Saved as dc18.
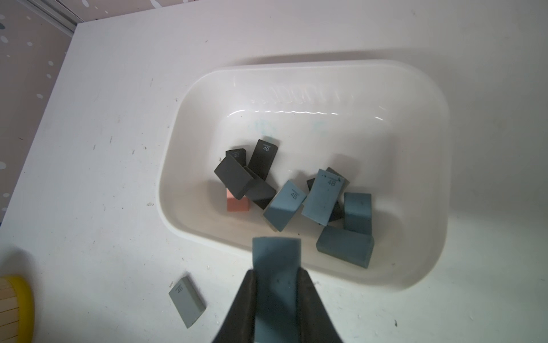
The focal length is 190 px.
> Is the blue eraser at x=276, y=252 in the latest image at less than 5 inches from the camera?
Yes
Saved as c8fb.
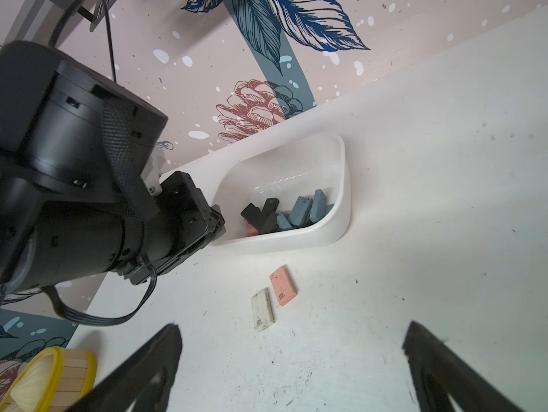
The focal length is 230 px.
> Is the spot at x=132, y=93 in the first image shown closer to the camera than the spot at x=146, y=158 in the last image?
No
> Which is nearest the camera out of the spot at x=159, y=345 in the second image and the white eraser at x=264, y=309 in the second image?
The spot at x=159, y=345 in the second image
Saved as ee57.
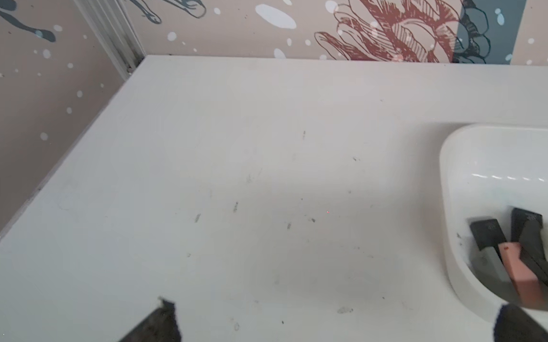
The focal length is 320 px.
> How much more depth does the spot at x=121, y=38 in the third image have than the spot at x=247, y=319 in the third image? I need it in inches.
10.5 inches
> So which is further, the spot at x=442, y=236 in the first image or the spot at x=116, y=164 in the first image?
The spot at x=116, y=164 in the first image
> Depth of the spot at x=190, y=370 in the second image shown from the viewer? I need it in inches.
13.4 inches
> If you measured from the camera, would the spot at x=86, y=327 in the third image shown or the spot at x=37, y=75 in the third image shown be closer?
The spot at x=86, y=327 in the third image shown
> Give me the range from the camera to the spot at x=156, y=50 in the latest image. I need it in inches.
23.7 inches
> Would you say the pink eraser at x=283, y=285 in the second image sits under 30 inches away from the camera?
Yes
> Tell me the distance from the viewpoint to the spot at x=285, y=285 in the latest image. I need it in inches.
12.0 inches
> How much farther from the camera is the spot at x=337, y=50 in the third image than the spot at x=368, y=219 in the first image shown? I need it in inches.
12.7 inches
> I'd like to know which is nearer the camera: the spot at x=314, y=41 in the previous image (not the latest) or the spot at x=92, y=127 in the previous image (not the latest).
The spot at x=92, y=127 in the previous image (not the latest)
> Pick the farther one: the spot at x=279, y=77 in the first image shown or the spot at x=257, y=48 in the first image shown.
The spot at x=257, y=48 in the first image shown
